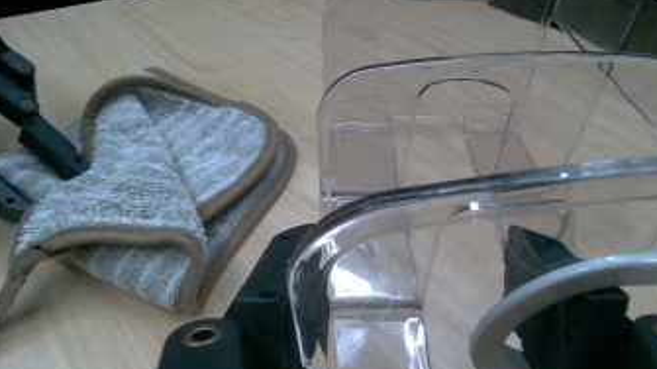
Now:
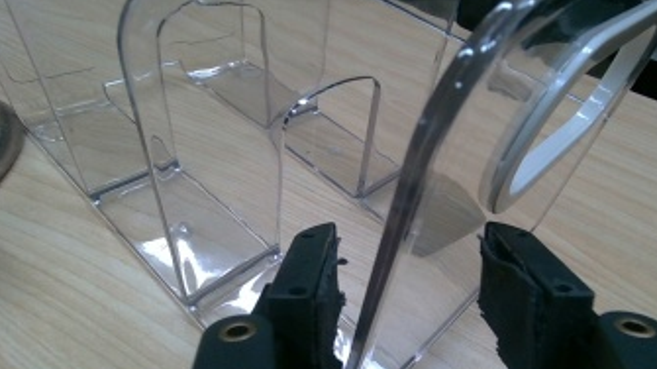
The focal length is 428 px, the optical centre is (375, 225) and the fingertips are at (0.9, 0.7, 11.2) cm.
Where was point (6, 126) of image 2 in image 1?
[287, 151]
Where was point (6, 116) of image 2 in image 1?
[287, 144]
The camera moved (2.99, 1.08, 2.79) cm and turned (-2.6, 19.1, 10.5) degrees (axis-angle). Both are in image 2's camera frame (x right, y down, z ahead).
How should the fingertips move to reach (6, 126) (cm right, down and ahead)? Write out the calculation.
Match in image 1: (287, 151)
Lens distortion: small
With the camera's turn undone = (287, 151) rotated by (2.6, -19.1, -10.5) degrees = (103, 153)
Parallax in x = 103 − 6 = 97 px
Pixels from centre = 103 − 375 = -272 px
Depth = (focal length × move right − pixels from centre × move ahead) ÷ parallax = (428 × 2.99 − (-272) × 2.79) ÷ 97 = (1279.72 − (-758.88)) ÷ 97 = 2038.6 ÷ 97 = 21.0 cm
Right of the camera ≈ -18.3 cm
Down from the camera ≈ -4.9 cm
From the fingertips = (right, down, depth) − fingertips = (-18.3, -4.9, 21.0) − (0.9, 0.7, 11.2) = (-19.2, -5.6, 9.8) cm
Would the fingertips close on that exact spot? no
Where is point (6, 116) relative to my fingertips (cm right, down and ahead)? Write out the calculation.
Match in image 1: (287, 144)
Lens distortion: small
With the camera's turn undone = (287, 144) rotated by (2.6, -19.1, -10.5) degrees = (101, 145)
Parallax in x = 101 − 6 = 95 px
Pixels from centre = 101 − 375 = -274 px
Depth = (focal length × move right − pixels from centre × move ahead) ÷ parallax = (428 × 2.99 − (-274) × 2.79) ÷ 95 = (1279.72 − (-764.46)) ÷ 95 = 2044.18 ÷ 95 = 21.5 cm
Right of the camera ≈ -18.7 cm
Down from the camera ≈ -5.5 cm
From the fingertips = (right, down, depth) − fingertips = (-18.7, -5.5, 21.5) − (0.9, 0.7, 11.2) = (-19.6, -6.2, 10.3) cm
Would the fingertips close on that exact spot? no
